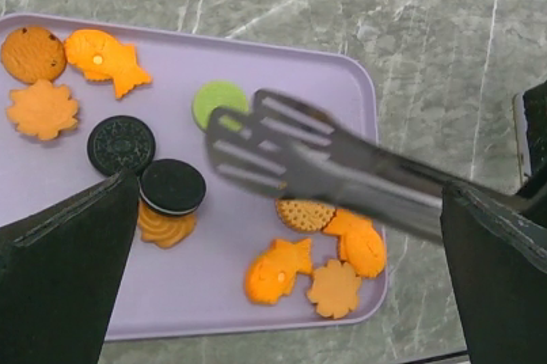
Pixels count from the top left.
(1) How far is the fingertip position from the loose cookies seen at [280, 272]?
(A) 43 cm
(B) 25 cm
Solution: B
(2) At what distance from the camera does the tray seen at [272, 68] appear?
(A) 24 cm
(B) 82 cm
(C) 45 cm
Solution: C
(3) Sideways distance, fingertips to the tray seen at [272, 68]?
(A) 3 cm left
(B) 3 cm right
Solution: A
